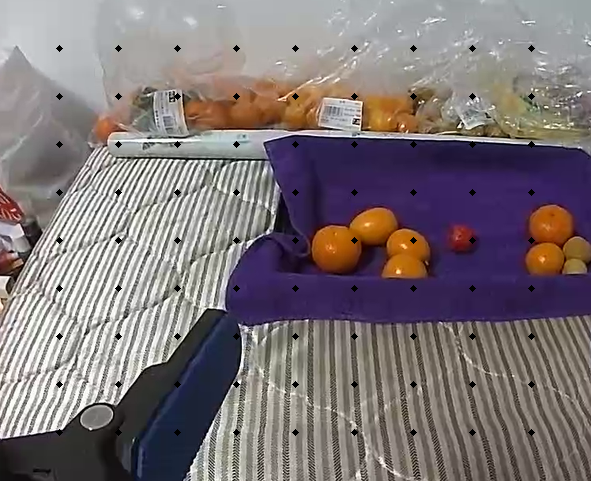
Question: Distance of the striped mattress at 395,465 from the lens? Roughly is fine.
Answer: As far as I can tell, the striped mattress at 395,465 is 0.28 meters from the camera.

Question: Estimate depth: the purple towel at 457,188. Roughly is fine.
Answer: The range from the camera to the purple towel at 457,188 is 0.48 meters.

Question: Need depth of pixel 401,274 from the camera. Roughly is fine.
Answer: Along the camera's viewing axis, pixel 401,274 is 0.37 meters out.

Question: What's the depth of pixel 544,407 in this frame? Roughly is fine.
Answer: From the viewpoint of this photo, pixel 544,407 is 0.30 meters away.

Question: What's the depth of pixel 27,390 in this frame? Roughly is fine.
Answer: The camera sees pixel 27,390 at a depth of 0.33 meters.

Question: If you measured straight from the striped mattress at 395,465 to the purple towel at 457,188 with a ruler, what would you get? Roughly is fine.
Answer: The striped mattress at 395,465 and the purple towel at 457,188 sit about 0.30 meters from each other.

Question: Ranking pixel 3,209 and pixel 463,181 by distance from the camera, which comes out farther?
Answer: As for pixel 3,209 and pixel 463,181, the farther away is pixel 3,209.

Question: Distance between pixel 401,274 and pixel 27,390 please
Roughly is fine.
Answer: Pixel 401,274 and pixel 27,390 sit about 0.31 meters from each other.

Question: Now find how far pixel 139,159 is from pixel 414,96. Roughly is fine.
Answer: The straight-line distance between pixel 414,96 and pixel 139,159 is 0.35 meters.

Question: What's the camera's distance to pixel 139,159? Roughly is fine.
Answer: Pixel 139,159 has a depth from the camera of 0.57 meters.

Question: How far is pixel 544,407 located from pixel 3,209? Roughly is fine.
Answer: Pixel 544,407 and pixel 3,209 are 0.70 meters apart.

